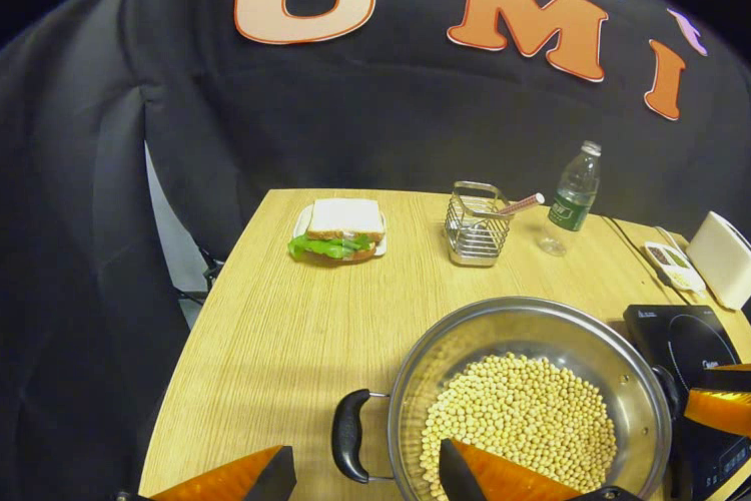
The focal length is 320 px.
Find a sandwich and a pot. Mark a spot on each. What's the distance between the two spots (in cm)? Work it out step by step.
Sandwich: at (341, 235), depth ≈ 41.2 cm
Pot: at (524, 326), depth ≈ 28.6 cm
Gap across the image ≈ 22.5 cm
Depth gap = 41.2 − 28.6 = 12.6 cm
Distance = √(gap across the image² + depth gap²) = √(22.5² + 12.6²) = 25.8 cm
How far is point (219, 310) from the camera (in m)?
0.362
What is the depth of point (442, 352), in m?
0.261
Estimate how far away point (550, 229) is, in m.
0.448
